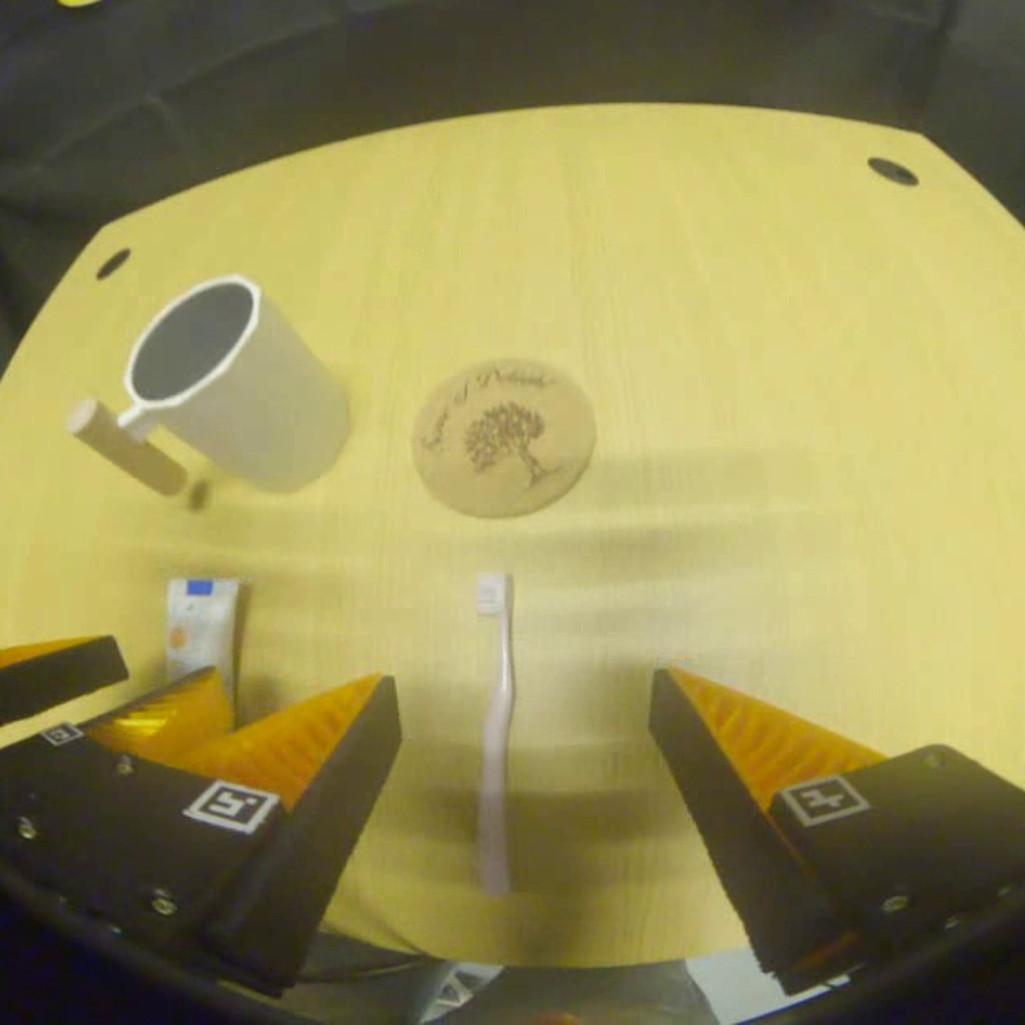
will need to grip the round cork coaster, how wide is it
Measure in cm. roughly 8.6 centimeters
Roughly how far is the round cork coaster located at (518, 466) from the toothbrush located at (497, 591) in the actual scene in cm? I'd say 6.6 centimeters.
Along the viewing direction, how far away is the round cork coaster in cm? Roughly 24.2 centimeters from the viewpoint.
